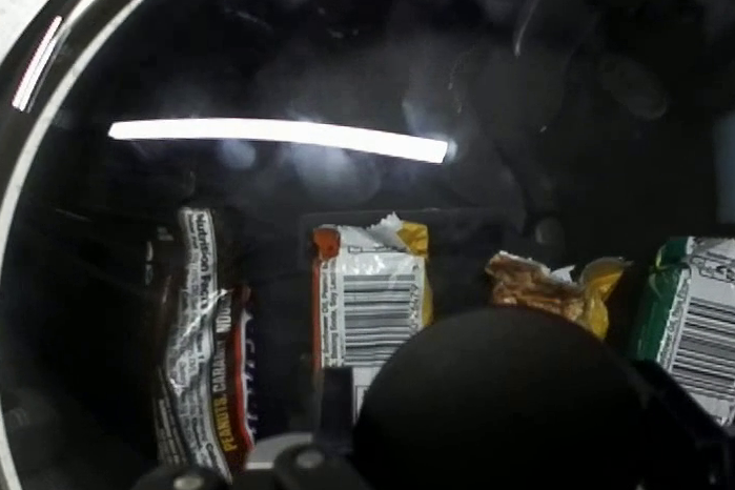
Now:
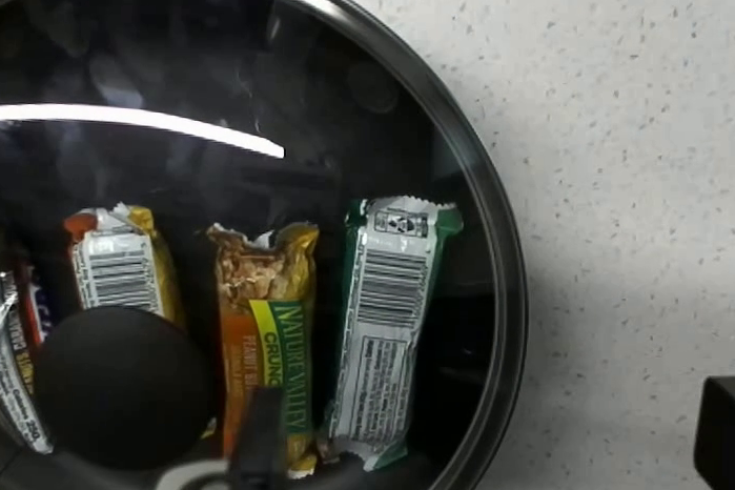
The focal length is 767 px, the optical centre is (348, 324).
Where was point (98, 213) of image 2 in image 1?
[341, 231]
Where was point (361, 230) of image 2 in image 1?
[684, 274]
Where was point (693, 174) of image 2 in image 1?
out of view
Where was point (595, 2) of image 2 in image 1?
out of view
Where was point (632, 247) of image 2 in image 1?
out of view
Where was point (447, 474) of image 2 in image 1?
out of view
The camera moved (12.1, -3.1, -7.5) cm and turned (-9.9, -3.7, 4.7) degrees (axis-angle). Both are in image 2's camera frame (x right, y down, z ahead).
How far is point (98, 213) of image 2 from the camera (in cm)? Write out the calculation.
Same point in image 1: (341, 231)
Lens distortion: small
With the camera's turn undone = (341, 231) rotated by (9.9, 3.7, -4.7) degrees = (378, 91)
Parallax in x = 378 - 98 = 280 px
Pixels from centre = 378 - 348 = 30 px
Depth = (focal length * move right - pixels from centre * move ahead) / parallax = (767 * 12.1 - 30 * (-7.5)) / 280 = (9280.7 - (-225)) / 280 = 9505.7 / 280 = 33.9 cm
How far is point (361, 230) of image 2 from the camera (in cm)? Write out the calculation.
Same point in image 1: (684, 274)
Lens distortion: small
With the camera's turn undone = (684, 274) rotated by (9.9, 3.7, -4.7) degrees = (745, 103)
Parallax in x = 745 - 361 = 384 px
Pixels from centre = 745 - 348 = 397 px
Depth = (focal length * move right - pixels from centre * move ahead) / parallax = (767 * 12.1 - 397 * (-7.5)) / 384 = (9280.7 - (-2977.5)) / 384 = 12258.2 / 384 = 31.9 cm
